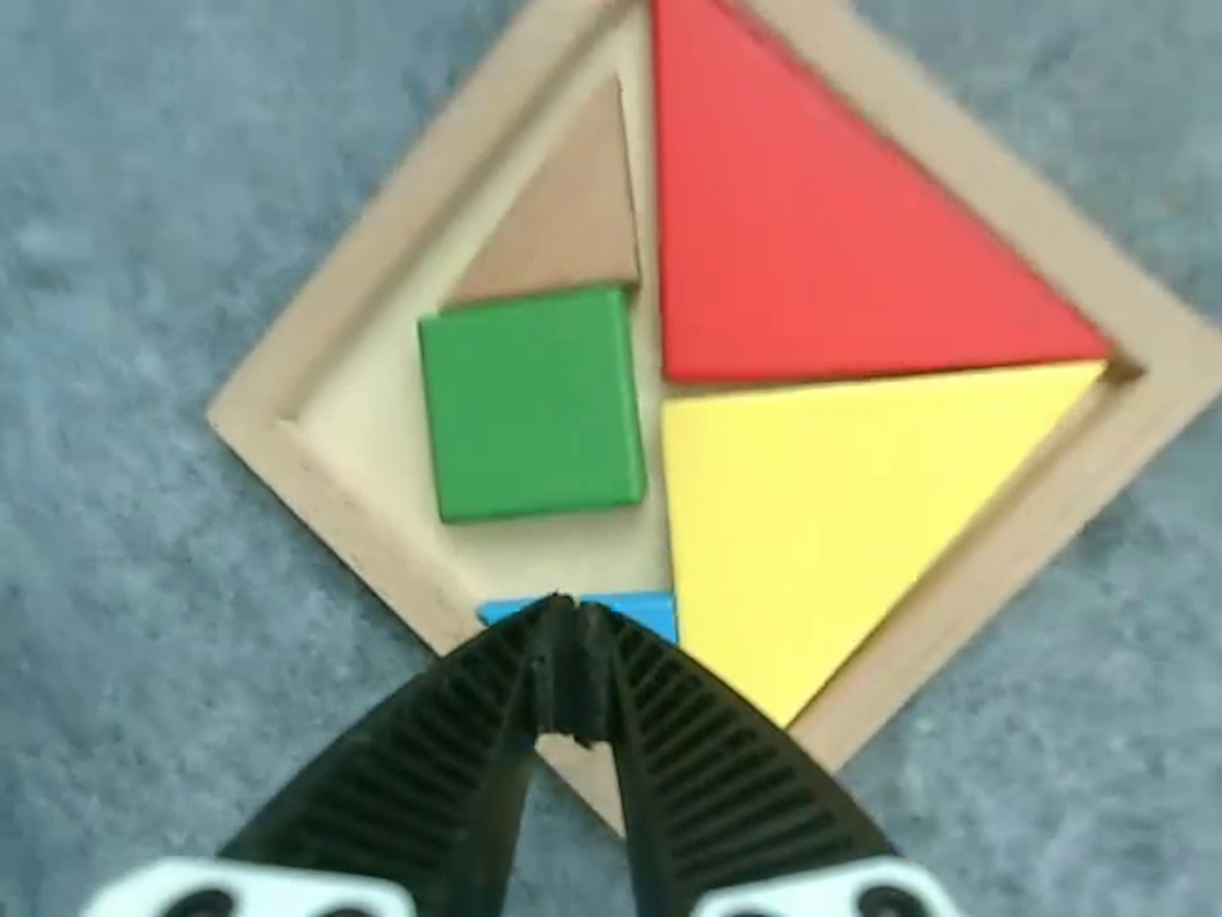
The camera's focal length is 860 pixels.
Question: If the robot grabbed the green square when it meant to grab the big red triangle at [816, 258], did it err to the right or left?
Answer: Left.

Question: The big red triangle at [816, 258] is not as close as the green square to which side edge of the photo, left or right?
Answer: Left.

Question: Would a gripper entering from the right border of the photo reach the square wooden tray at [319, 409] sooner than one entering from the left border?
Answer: No.

